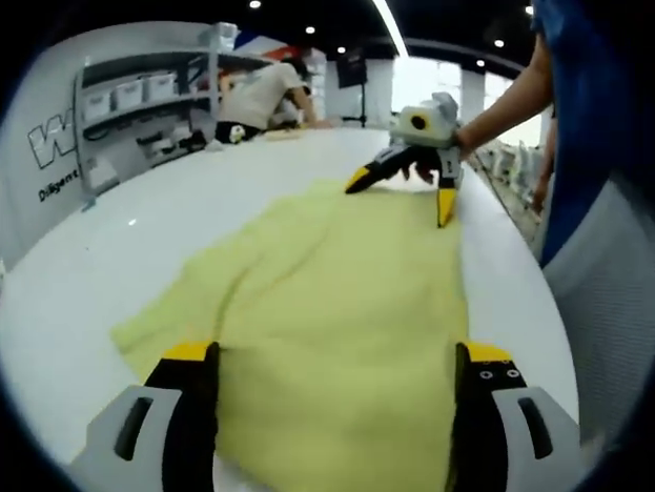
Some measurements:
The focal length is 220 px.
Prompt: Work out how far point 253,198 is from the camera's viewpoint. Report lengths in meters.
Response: 0.321

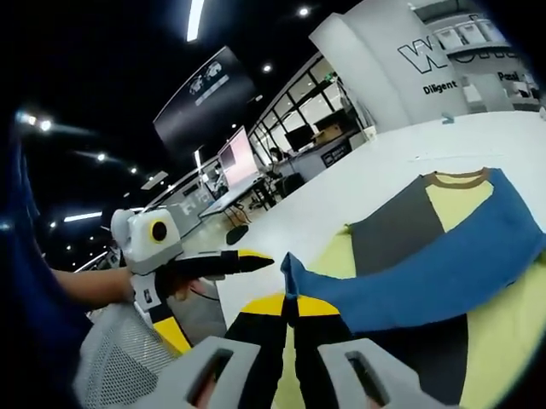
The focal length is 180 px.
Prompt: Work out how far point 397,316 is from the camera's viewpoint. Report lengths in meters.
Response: 0.114

